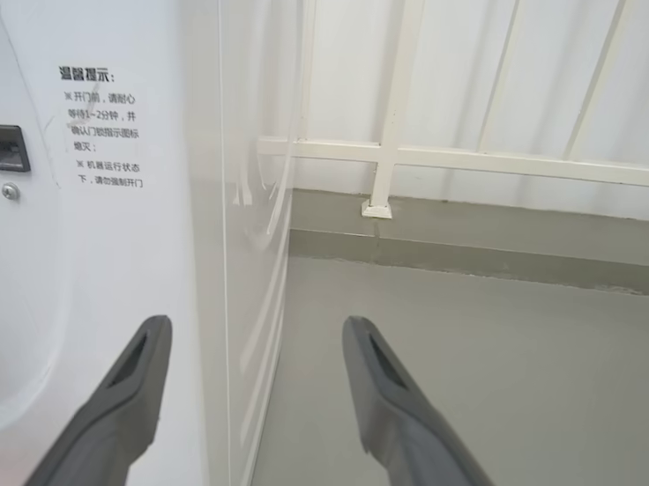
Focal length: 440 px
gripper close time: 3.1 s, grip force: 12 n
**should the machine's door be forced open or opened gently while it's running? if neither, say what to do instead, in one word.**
wait

**i need the depth for the white railing seen at <518, 161>
Measure in centimetres. Just the number.**
115.6

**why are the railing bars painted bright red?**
they aren't red, the railing bars are a creamy white.

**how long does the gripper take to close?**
3.1 s

**Can you tell if the latch seen at <2, 147> is closer to the camera than the point at <338, 175>? Write 1 for yes and 0 for no.**
1

**Can you tell how far the point at <507, 470> is from the camera? Measure in centimetres. Just the number.**
63.5

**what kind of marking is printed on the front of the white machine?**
dark chinese text

